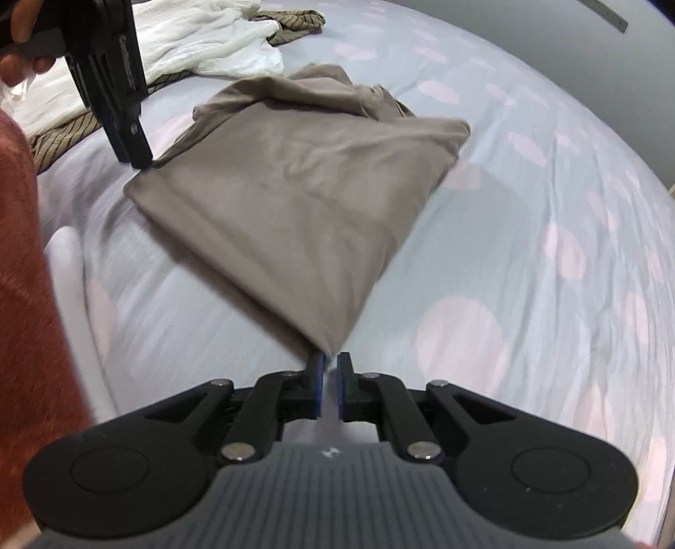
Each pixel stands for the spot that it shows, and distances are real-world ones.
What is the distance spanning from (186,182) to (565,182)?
0.417m

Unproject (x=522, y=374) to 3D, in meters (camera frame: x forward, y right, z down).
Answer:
(0.173, 0.123, 0.059)

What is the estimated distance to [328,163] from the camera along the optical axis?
0.182 m

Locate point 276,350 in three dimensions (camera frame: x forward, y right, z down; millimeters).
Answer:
(168, -32, 36)

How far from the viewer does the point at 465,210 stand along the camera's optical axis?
0.783ft

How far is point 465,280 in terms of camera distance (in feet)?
0.662

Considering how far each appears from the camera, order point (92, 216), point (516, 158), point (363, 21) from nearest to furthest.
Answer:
point (92, 216) < point (516, 158) < point (363, 21)

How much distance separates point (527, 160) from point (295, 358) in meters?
0.348

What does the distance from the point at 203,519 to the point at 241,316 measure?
0.472ft

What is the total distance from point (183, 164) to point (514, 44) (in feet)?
5.924

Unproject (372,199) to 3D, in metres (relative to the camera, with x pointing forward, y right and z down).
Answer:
(0.170, 0.022, -0.047)

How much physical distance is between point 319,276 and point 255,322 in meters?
0.051

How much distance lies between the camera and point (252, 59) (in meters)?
0.303

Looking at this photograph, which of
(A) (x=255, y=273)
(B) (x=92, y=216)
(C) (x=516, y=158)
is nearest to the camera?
(A) (x=255, y=273)

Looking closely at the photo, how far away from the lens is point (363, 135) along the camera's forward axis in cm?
19.4

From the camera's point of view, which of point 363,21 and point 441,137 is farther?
point 363,21

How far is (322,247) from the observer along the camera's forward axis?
157 millimetres

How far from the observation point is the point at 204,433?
6.1cm

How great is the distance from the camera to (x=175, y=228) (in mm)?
162

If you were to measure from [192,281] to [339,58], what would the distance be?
1.230 ft

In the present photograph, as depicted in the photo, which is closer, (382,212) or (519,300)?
(382,212)

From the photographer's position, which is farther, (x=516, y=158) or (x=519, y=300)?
(x=516, y=158)

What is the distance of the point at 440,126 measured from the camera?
21.6 cm
